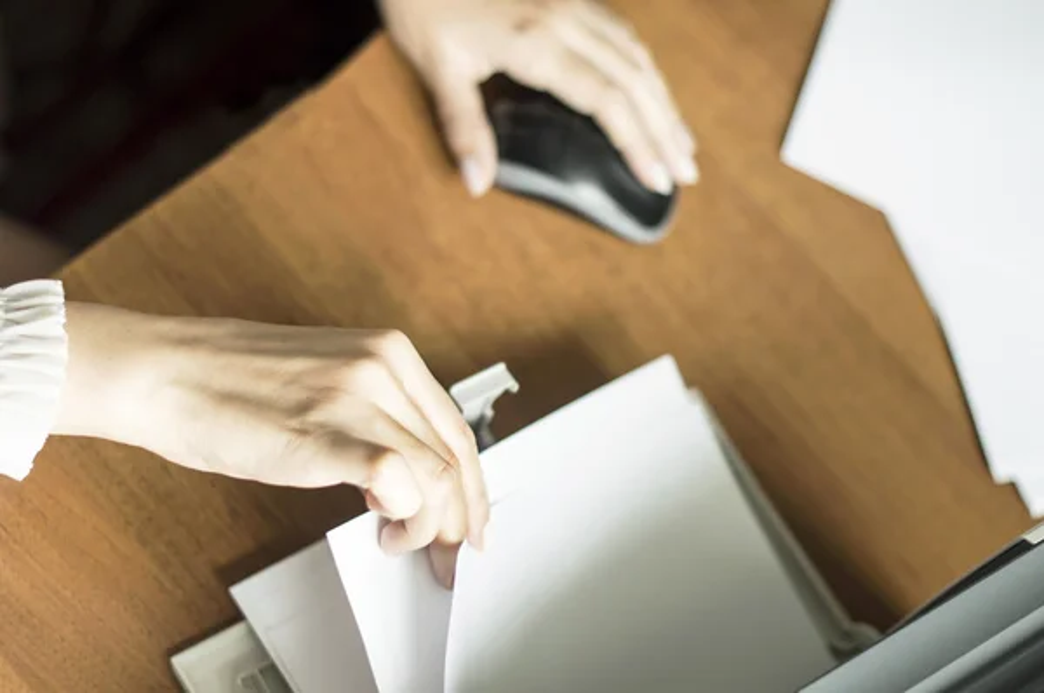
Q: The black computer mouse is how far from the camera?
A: It's about 77.6 cm away.
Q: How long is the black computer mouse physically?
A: My estimate is 10.0 cm.
